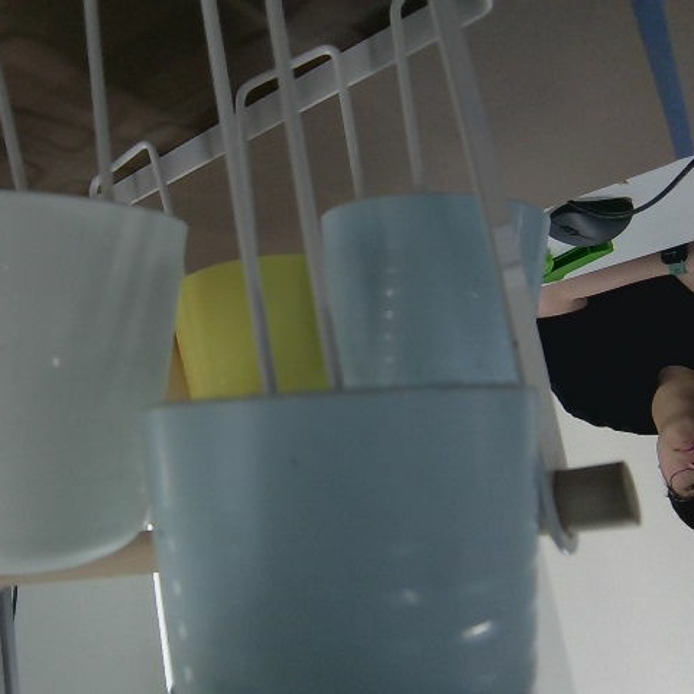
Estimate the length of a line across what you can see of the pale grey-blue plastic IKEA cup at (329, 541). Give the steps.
Actual size ≈ 6.4 cm
Edge pixels: (156, 543), (535, 539)
Size in the image = √((535 - 156)² + (543 - 539)²) = 379 px
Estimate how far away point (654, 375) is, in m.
1.247
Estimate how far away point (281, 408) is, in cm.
9.6
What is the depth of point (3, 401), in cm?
14.0
